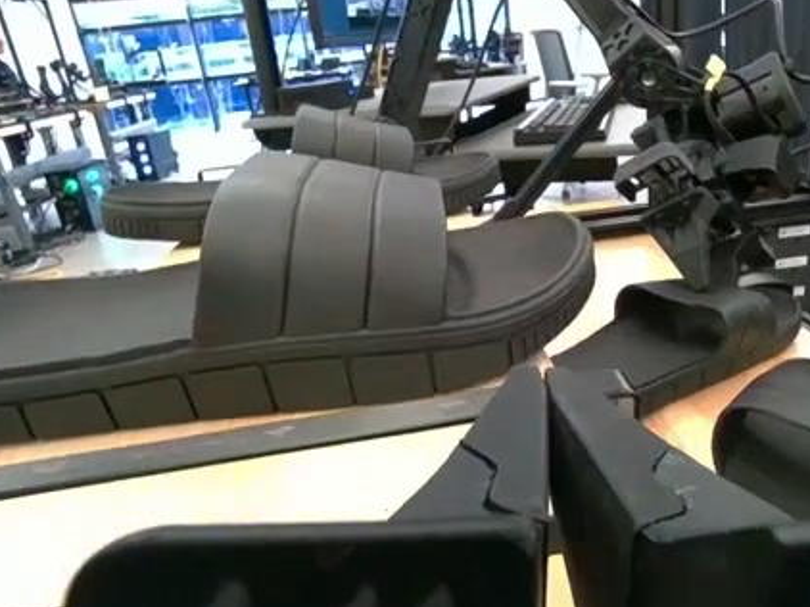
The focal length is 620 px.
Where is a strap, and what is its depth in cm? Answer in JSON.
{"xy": [323, 235], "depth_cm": 20.7}
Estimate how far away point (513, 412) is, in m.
0.085
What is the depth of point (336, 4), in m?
1.157
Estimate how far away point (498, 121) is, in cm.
135.5
